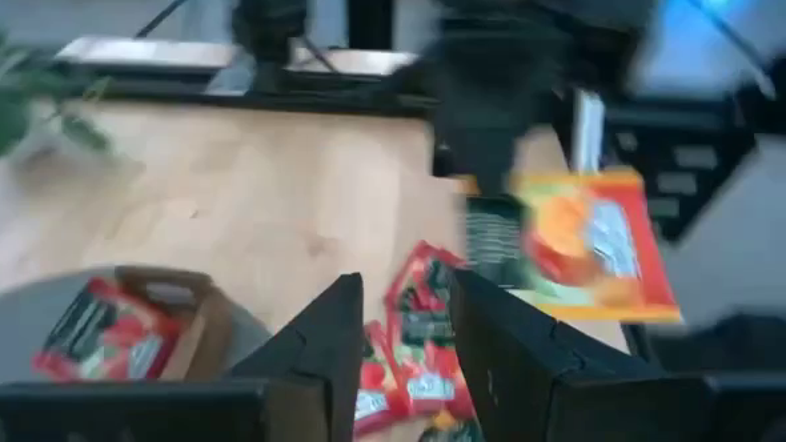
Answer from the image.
[request] what is distance of the orange sachet near 593,244 to the camera
Measure in centimeters.
[reply] 16.8
[request] Should the hand be moved left or right to match up with the orange sachet near 593,244?
[reply] right
